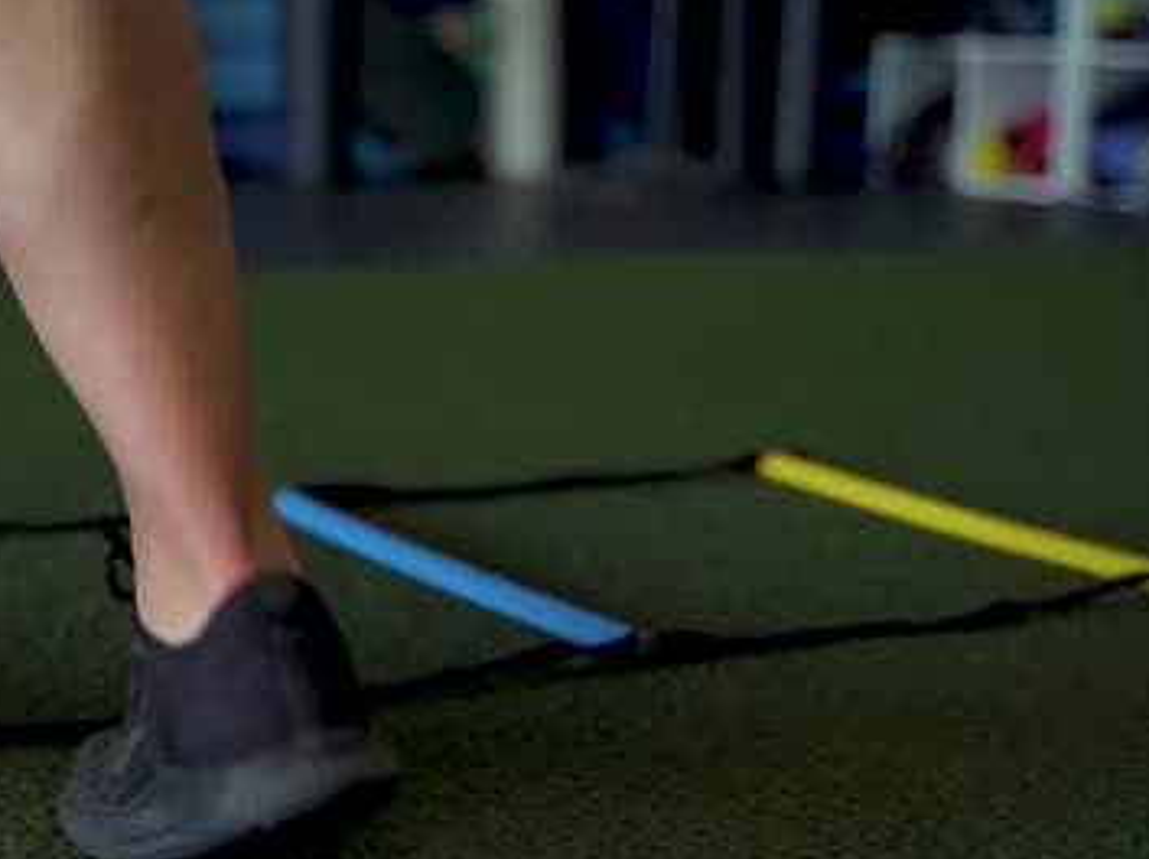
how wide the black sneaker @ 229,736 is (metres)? Approximately 0.11 m.
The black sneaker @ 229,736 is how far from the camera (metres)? Approximately 1.30 m.
